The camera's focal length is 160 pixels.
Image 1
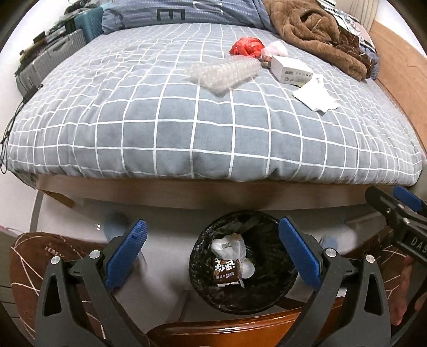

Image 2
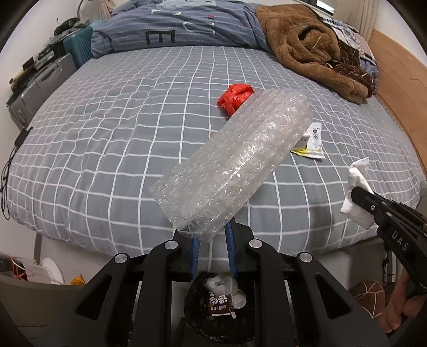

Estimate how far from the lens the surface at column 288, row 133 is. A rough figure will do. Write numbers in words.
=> ninety-eight millimetres
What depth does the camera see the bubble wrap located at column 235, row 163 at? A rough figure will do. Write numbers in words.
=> ninety-one millimetres
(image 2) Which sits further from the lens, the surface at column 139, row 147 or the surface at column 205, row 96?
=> the surface at column 205, row 96
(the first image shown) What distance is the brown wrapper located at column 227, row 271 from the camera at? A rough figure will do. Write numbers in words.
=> four hundred seventy millimetres
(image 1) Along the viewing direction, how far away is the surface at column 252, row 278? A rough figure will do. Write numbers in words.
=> four hundred eighty millimetres
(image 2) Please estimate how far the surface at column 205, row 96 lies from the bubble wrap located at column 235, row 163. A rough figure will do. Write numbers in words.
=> three hundred twelve millimetres
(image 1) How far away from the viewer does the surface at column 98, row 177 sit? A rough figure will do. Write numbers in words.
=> two hundred twenty-two millimetres
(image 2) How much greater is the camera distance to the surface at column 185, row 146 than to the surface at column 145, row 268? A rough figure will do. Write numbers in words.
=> two hundred eight millimetres
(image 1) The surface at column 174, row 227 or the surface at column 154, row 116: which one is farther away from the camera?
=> the surface at column 174, row 227
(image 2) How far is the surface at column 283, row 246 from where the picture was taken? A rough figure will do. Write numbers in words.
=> two hundred one millimetres
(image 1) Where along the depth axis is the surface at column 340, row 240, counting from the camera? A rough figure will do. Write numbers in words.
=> six hundred six millimetres
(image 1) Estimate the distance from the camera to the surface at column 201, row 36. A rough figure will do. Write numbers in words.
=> four hundred five millimetres
